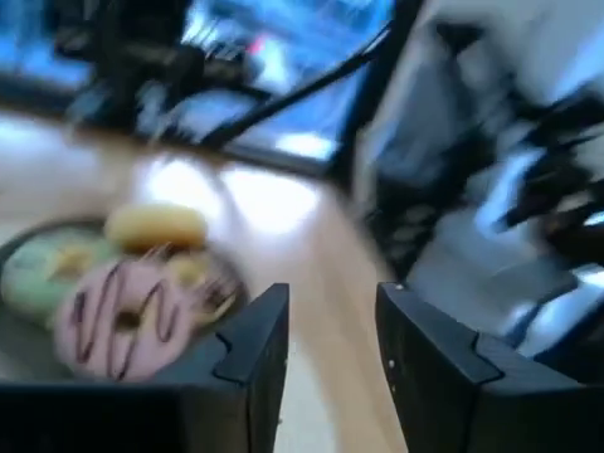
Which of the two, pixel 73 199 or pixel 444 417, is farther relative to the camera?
pixel 73 199

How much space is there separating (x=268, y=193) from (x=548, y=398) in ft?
1.872

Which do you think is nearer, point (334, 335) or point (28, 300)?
point (28, 300)

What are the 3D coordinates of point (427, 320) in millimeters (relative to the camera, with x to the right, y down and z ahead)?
(25, 19, 81)

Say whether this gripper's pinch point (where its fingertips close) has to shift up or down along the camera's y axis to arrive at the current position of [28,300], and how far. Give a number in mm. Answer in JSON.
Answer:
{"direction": "down", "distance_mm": 29}

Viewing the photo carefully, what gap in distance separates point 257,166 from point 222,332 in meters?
0.621

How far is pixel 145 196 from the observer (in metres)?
0.486

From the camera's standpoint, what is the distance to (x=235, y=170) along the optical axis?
0.637 metres

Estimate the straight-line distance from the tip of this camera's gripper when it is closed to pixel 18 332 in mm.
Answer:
250

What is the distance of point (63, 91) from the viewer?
2.072ft

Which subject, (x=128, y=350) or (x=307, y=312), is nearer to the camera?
(x=128, y=350)

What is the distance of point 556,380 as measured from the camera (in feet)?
0.193

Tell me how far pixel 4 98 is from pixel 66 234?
0.405 metres

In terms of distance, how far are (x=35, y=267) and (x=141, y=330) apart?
98 millimetres

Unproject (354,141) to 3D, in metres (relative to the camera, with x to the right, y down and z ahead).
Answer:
(0.093, -0.152, 0.735)

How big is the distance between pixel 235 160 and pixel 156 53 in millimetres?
291

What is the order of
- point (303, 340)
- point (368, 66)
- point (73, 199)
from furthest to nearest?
point (368, 66) > point (73, 199) > point (303, 340)

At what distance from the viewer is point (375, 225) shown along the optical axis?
622 mm

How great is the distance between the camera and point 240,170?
644 mm

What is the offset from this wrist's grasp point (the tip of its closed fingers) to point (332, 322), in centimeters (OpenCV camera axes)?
(1.9, 6.9, 26.8)

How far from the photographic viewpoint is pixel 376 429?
290 millimetres

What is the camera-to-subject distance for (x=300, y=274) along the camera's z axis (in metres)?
0.437

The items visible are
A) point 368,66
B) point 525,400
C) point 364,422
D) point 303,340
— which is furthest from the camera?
point 368,66

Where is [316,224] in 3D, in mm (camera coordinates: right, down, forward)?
(20, -2, 562)

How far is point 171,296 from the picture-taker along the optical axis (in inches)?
11.25

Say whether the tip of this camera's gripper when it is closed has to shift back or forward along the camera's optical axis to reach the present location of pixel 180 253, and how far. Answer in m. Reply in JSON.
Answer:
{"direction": "forward", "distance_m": 0.226}

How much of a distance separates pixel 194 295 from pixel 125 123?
1.416 feet
